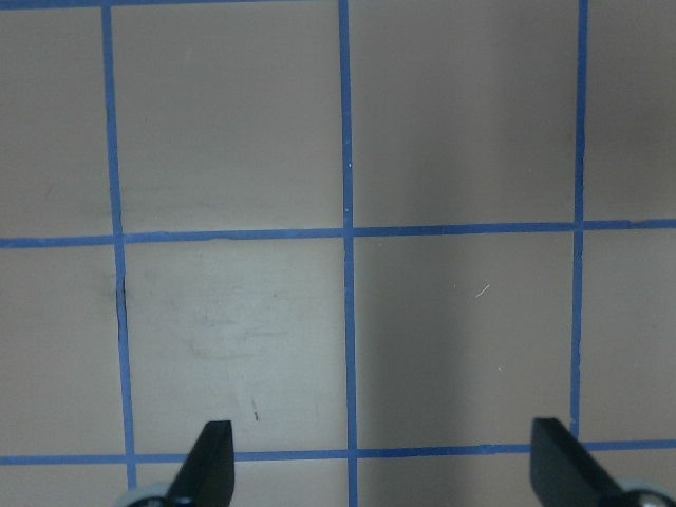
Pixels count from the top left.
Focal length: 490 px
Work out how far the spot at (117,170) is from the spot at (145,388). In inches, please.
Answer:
My estimate is 9.2 inches.
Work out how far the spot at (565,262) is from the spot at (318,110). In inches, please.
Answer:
My estimate is 12.0 inches.
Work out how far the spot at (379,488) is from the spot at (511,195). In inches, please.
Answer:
My estimate is 13.6 inches.
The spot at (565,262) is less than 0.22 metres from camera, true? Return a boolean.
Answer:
false
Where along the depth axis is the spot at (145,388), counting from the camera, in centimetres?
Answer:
It's roughly 52.5 centimetres from the lens.
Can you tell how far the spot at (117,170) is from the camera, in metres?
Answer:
0.509 metres from the camera.
